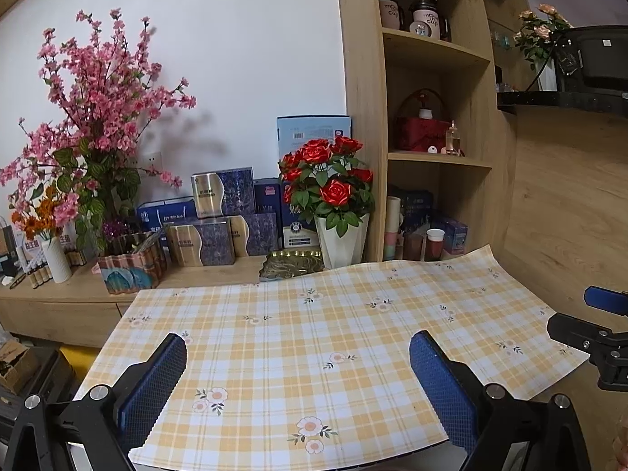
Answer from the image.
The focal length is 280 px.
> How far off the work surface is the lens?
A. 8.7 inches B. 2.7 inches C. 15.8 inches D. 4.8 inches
C
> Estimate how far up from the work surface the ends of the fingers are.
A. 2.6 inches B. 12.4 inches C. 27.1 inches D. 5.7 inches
B
